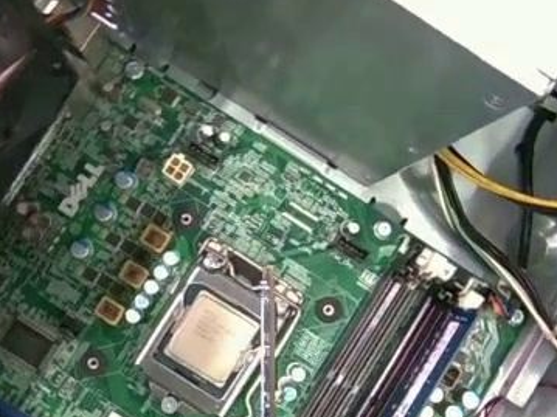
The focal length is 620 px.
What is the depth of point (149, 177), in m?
0.273
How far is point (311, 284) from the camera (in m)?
0.275
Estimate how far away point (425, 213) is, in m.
0.289
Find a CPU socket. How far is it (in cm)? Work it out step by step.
Position in the image: (199, 357)
Opposite edges: (178, 399), (257, 264)
Apparent span = √((257 − 178)² + (399 − 264)²) = 156 px
True span ≈ 6.8 cm
Distance from the camera = focal length × true span / apparent span = 620 × 6.8 / 156 = 27.0 cm
